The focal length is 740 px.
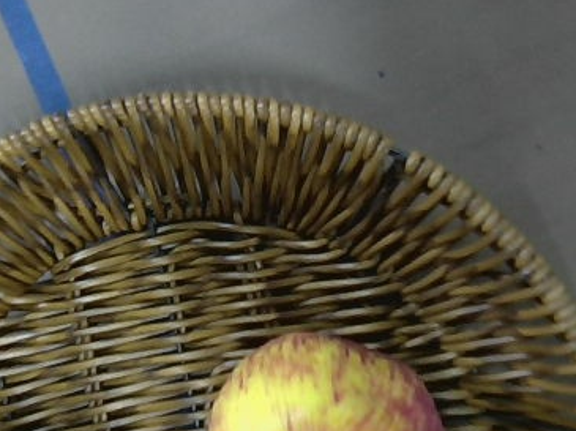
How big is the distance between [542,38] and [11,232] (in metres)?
0.183

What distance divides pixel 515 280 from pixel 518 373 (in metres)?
0.036

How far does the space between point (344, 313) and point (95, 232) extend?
87 millimetres

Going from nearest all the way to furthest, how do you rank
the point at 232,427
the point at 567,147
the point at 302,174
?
the point at 232,427
the point at 302,174
the point at 567,147

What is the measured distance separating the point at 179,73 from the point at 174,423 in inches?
4.78

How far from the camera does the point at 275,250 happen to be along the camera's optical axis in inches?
9.70

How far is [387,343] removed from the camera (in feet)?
0.811

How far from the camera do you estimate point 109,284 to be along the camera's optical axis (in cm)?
25.4

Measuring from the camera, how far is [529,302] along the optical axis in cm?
21.4

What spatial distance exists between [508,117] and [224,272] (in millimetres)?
107

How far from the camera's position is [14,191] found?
227mm

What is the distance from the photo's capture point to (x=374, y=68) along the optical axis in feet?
0.811

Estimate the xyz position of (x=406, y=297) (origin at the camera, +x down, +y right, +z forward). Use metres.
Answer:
(0.027, 0.039, 0.242)

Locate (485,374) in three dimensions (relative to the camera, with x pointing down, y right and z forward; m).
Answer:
(0.052, 0.065, 0.239)

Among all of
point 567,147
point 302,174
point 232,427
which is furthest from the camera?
point 567,147

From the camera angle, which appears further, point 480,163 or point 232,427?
point 480,163

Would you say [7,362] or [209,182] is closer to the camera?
[209,182]

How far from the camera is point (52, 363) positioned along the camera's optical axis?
0.258 meters

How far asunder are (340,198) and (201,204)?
4.7 cm

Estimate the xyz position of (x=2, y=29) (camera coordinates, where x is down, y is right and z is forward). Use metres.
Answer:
(-0.063, -0.097, 0.255)

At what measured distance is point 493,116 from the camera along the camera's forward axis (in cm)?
24.6

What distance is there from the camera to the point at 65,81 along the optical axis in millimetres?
256

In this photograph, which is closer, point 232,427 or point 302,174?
point 232,427
